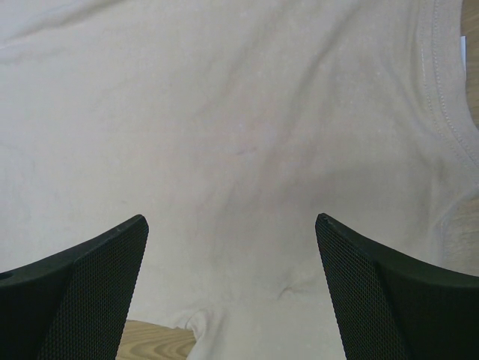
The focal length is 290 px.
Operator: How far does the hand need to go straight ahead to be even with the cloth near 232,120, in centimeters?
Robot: Still 13.0 cm.
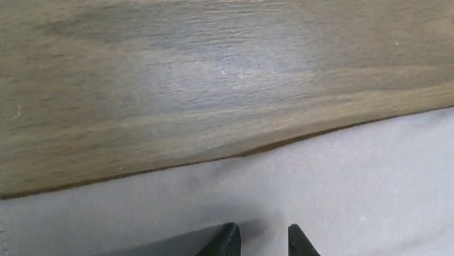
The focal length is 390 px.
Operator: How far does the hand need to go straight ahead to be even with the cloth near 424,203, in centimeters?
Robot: Still 4.9 cm.
